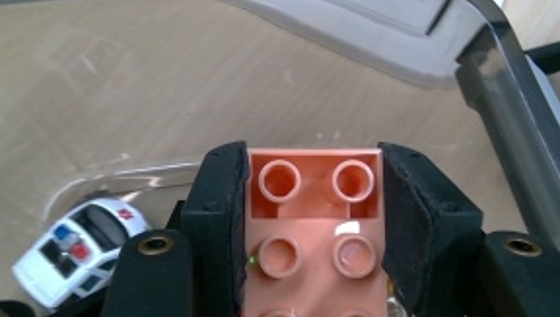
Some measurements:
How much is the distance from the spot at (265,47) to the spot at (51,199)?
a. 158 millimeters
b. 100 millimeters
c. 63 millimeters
a
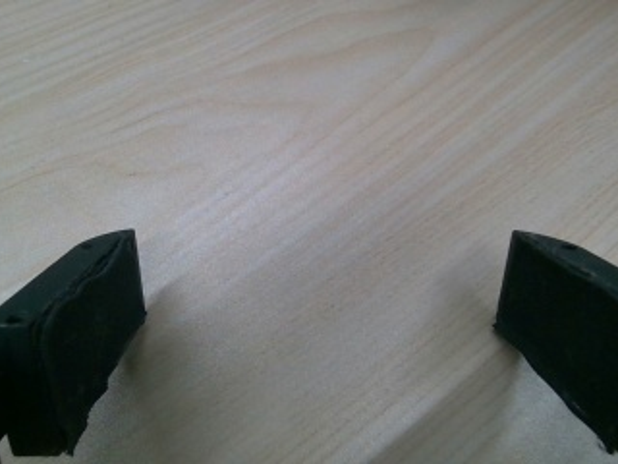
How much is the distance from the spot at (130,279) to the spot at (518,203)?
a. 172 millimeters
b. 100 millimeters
b
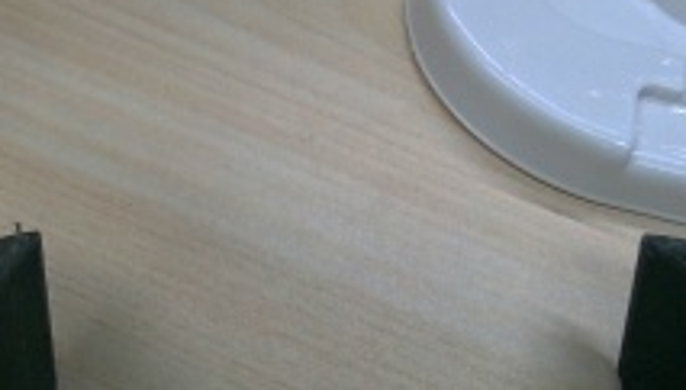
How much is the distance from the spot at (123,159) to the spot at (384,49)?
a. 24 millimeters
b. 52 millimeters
b
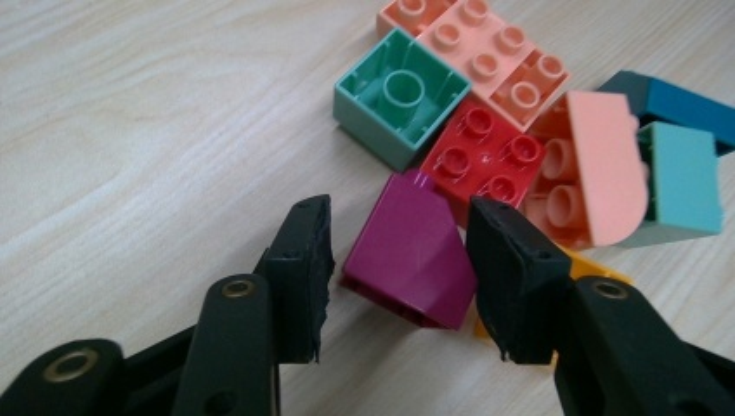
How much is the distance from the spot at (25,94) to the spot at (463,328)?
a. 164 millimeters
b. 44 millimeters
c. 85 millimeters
a
